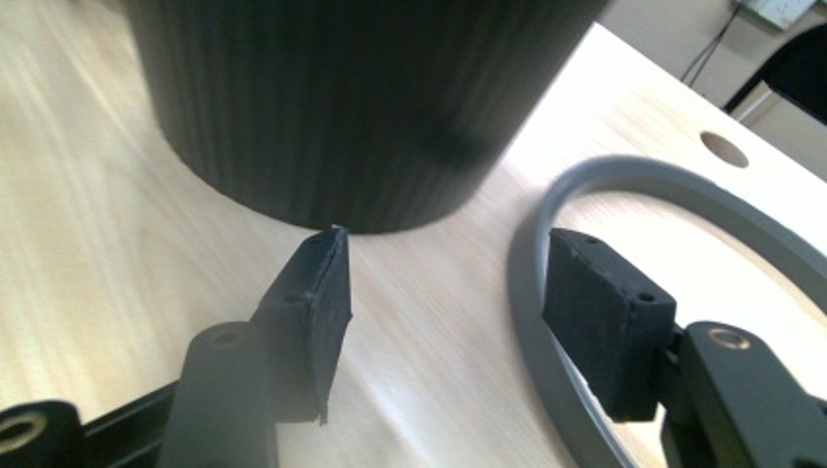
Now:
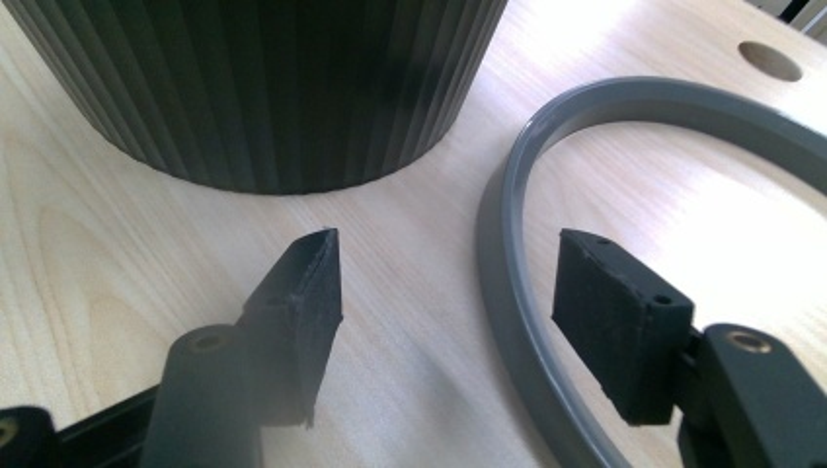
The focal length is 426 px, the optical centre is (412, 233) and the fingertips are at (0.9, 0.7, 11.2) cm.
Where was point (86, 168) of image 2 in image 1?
[177, 197]
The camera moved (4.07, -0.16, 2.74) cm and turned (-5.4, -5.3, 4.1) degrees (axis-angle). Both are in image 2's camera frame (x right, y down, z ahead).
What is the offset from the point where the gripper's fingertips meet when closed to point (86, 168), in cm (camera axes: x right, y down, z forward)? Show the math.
In image 1: (177, 197)
Lens distortion: small
Without the rotation = (177, 197) rotated by (5.4, 5.3, -4.1) degrees = (221, 174)
Disparity in x = 221 - 86 = 135 px
Pixels from centre = 221 - 412 = -191 px
Depth = (focal length * move right - pixels from centre * move ahead) / disparity = (426 * 4.07 - (-191) * 2.74) / 135 = (1733.82 - (-523.34)) / 135 = 2257.16 / 135 = 16.7 cm
Right of the camera = (x - centre x) * depth / focal length = (86 - 412) * 16.7 / 426 = -12.8 cm
Down from the camera = (y - centre y) * depth / focal length = (168 - 233) * 16.7 / 426 = -2.5 cm
Offset = (right, down, depth) - fingertips = (-12.8, -2.5, 16.7) - (0.9, 0.7, 11.2) = (-13.7, -3.2, 5.5) cm
Between the fingers? no
